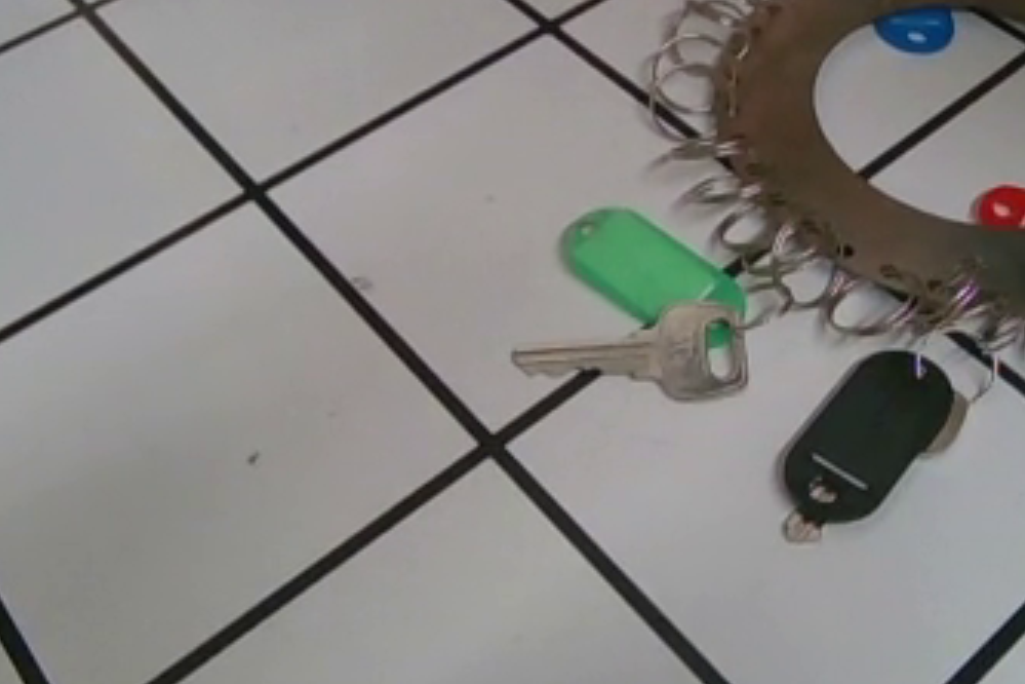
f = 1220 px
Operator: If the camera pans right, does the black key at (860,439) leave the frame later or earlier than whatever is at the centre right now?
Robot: Later.
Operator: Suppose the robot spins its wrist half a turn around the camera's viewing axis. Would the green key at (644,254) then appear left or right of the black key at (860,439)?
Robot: Right.
